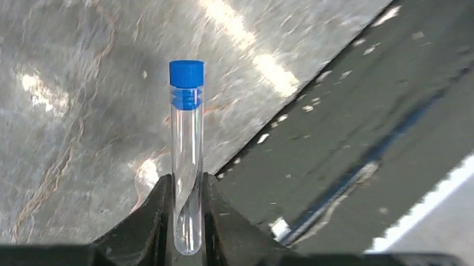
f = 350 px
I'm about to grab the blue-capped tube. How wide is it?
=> Probably around 1.2 cm.
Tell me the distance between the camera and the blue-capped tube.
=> I'd estimate 12.1 cm.
